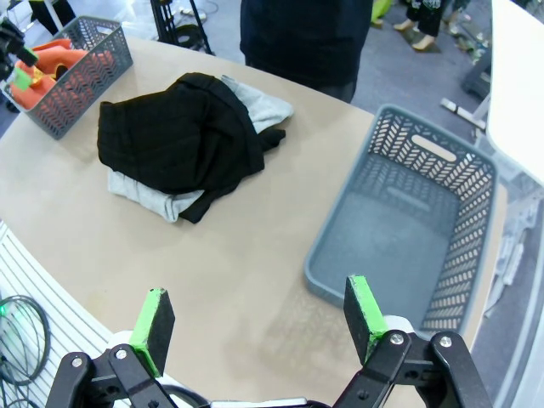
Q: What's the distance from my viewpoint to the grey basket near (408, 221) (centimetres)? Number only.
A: 49.6
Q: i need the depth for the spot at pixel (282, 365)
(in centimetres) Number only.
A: 41.9
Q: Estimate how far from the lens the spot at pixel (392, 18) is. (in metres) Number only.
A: 2.128
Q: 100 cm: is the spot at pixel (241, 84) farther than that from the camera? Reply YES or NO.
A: NO
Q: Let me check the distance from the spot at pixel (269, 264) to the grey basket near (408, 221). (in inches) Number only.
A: 9.7
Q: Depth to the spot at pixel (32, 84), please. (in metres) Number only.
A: 0.505
